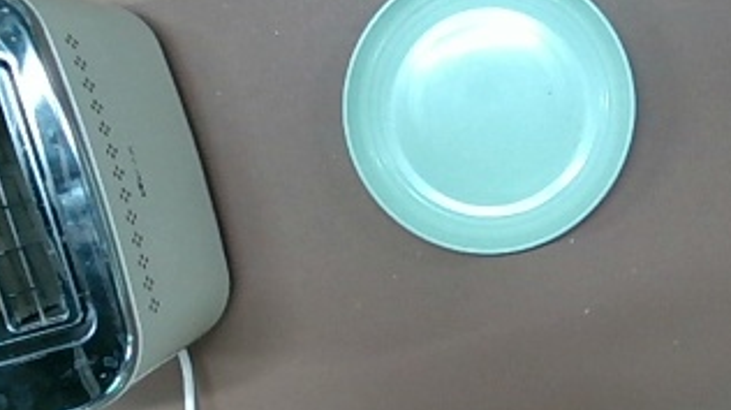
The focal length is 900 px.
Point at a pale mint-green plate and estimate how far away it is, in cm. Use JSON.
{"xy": [489, 98], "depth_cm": 62.4}
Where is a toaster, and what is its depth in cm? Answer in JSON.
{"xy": [40, 100], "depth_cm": 47.9}
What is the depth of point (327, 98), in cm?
64.5
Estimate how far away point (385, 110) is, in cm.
62.9
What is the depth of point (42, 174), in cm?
48.1
